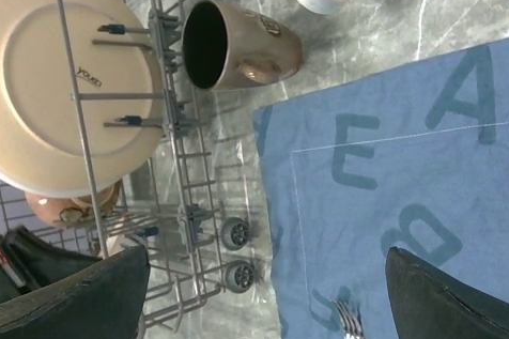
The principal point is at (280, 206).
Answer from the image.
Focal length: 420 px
Relative to the point where the closed fingertips meet, find the position of the white mug along the camera axes x right, y down, z forward. Give the answer in cm.
=> (3.2, -14.6, 11.2)
